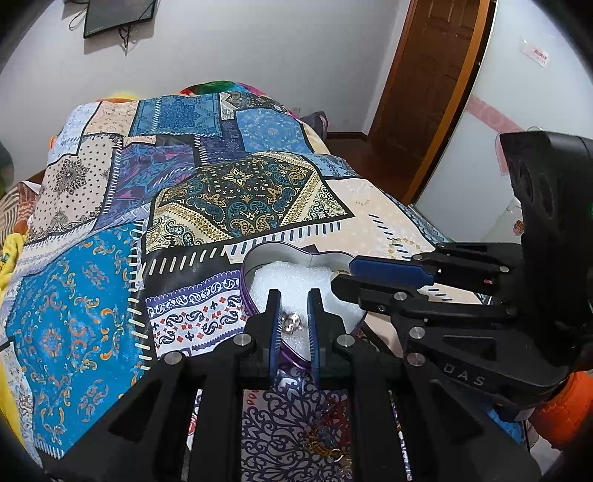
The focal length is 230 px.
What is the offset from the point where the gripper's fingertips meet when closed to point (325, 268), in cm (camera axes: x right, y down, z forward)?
(2.4, -1.0, 5.6)

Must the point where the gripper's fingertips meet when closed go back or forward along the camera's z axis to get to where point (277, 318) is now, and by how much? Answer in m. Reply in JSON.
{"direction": "back", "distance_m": 0.035}

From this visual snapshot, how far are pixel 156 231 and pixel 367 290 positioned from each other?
18.8cm

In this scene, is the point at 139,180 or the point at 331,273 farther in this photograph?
the point at 139,180

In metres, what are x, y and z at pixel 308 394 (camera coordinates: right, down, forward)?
(0.008, 0.105, 0.128)

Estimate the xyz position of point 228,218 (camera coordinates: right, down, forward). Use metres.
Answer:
(-0.071, -0.021, 0.227)

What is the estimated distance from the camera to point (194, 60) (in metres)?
0.894

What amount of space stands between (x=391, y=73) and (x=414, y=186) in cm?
122.9

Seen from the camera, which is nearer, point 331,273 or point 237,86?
point 331,273

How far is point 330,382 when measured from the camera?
0.066m

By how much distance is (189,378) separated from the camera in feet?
0.201

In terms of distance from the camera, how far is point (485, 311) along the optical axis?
7.3 centimetres

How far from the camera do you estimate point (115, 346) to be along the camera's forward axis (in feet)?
0.409

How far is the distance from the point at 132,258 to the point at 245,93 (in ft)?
2.082

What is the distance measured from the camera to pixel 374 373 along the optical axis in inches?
2.37

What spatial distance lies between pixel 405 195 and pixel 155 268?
133.2cm

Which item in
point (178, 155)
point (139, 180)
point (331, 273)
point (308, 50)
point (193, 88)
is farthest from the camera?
point (308, 50)

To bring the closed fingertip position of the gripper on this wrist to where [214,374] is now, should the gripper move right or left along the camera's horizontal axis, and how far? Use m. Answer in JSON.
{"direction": "left", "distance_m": 0.026}

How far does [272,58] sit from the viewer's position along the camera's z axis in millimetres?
1123

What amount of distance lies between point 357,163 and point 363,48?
1.033m

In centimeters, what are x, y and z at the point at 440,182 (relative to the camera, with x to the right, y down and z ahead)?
(76.8, -30.1, 102.5)

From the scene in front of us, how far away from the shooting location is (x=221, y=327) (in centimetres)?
15.6

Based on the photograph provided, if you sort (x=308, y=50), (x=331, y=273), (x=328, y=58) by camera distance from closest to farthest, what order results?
1. (x=331, y=273)
2. (x=308, y=50)
3. (x=328, y=58)

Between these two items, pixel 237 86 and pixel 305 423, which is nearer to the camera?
pixel 305 423

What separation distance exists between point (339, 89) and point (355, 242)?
72.34 inches

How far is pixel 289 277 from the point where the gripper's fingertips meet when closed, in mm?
44

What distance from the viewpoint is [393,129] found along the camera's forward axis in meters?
1.725
